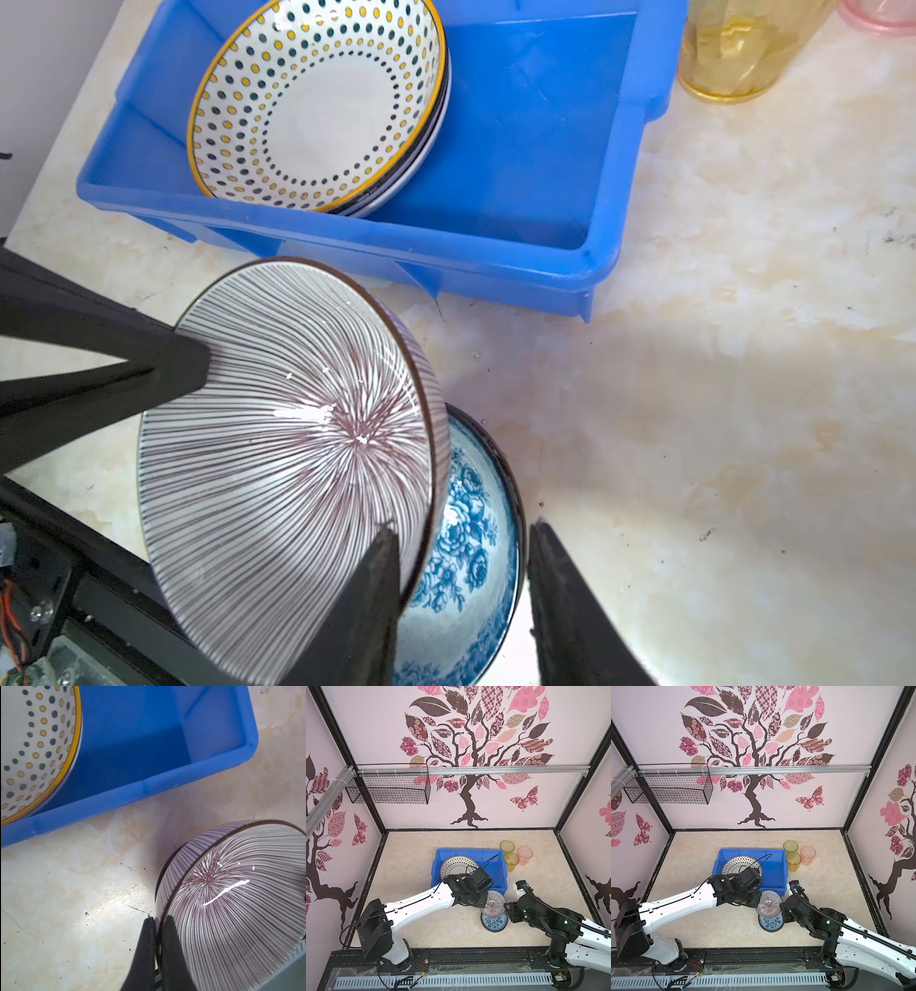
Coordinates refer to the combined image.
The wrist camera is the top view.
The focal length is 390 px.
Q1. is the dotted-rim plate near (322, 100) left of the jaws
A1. yes

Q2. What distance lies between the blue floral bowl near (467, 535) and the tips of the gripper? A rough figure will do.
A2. ~4in

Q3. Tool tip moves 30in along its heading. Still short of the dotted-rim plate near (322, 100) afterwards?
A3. no

